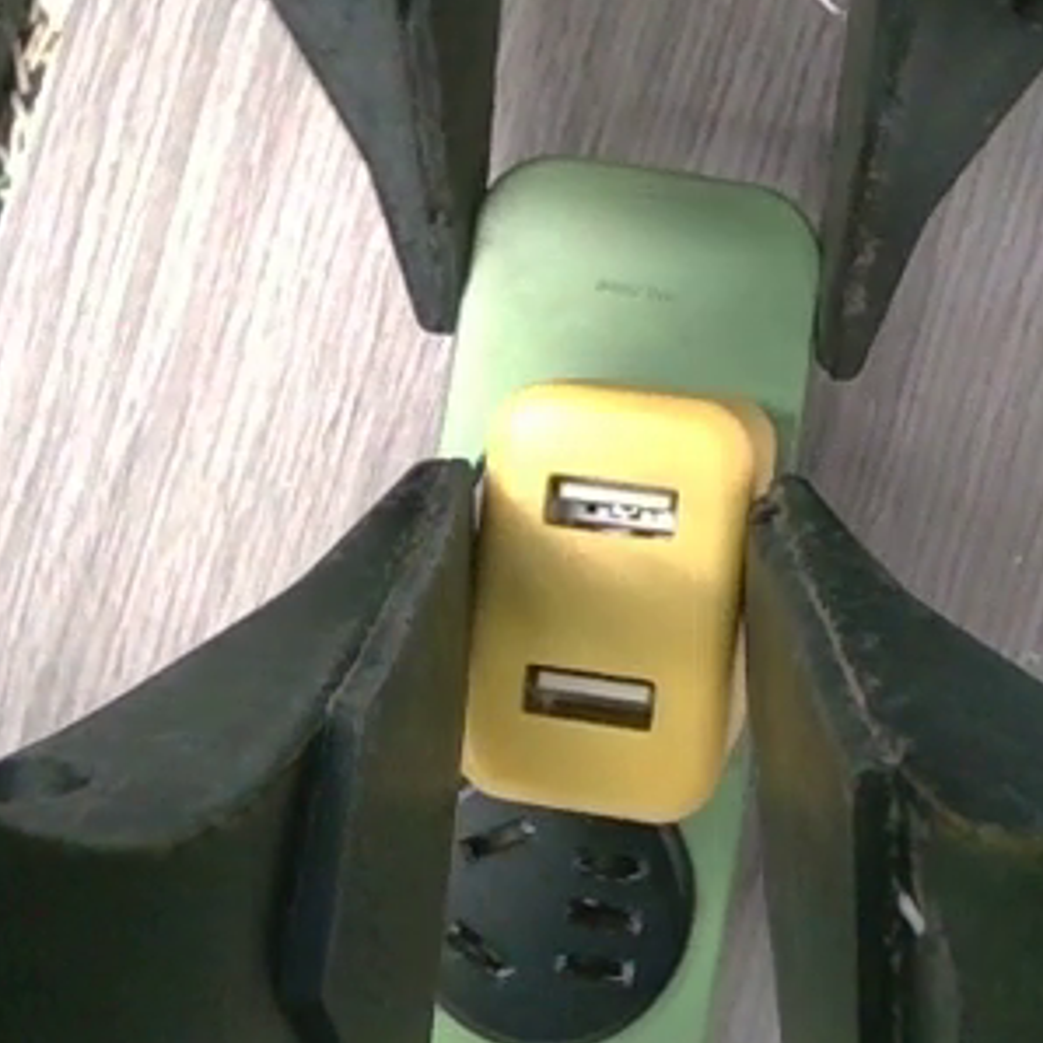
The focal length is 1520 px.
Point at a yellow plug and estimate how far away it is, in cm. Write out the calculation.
Pixel: (624, 474)
Opposite edges: (587, 811), (636, 394)
Size in the image = √((636 − 587)² + (811 − 394)²) = 420 px
Actual size ≈ 3.8 cm
Distance = focal length × actual size / size in the image = 1520 × 3.8 / 420 = 13.8 cm
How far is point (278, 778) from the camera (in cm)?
7.4
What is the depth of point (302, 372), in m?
0.242
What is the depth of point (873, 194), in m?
0.165
